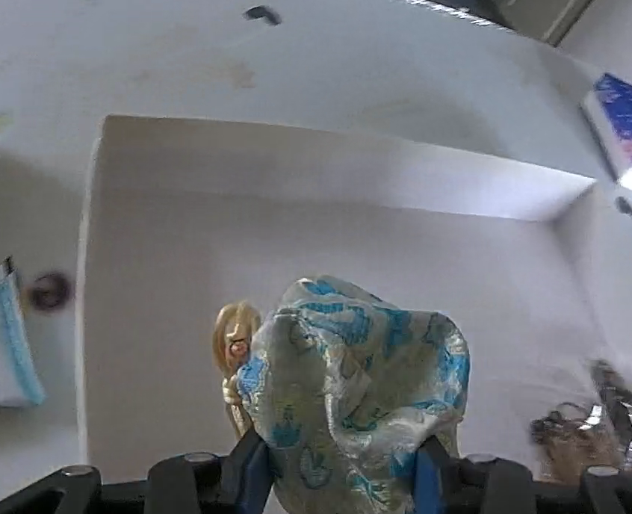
[request] Depth reading at the surface at column 400, row 96?
[reply] 40.9 cm
[request] Depth reading at the surface at column 505, row 394?
[reply] 27.9 cm
[request] Depth reading at the surface at column 589, row 147?
[reply] 48.4 cm
[request] Depth reading at the surface at column 129, row 442?
[reply] 20.3 cm
[request] Depth reading at the surface at column 303, row 205?
[reply] 30.5 cm
[request] Depth reading at the surface at column 124, row 257?
[reply] 25.0 cm
[request] Along the viewing direction, how far away is the surface at column 80, row 180?
[reply] 26.9 cm
[request] Compute the norm of the vector from the surface at column 303, row 205 to the surface at column 400, row 96.
[reply] 15.7 cm
